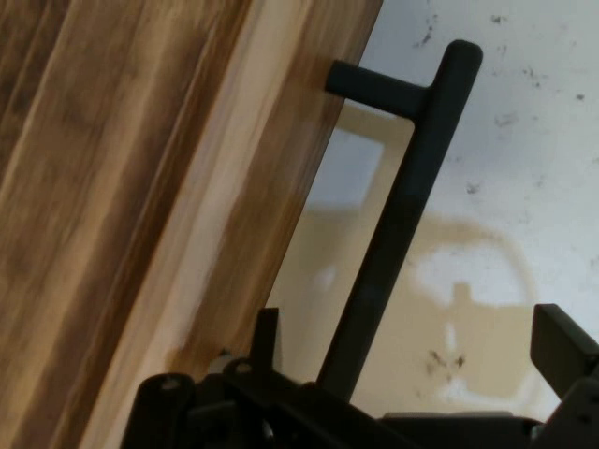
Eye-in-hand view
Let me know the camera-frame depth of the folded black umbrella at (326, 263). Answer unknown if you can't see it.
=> unknown
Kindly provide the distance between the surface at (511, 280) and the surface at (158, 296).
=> 0.178 meters
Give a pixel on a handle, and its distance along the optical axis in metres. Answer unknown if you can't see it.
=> (403, 205), 0.217 meters
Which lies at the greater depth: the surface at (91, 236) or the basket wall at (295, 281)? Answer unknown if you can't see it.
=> unknown
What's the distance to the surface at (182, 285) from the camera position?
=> 0.183 meters
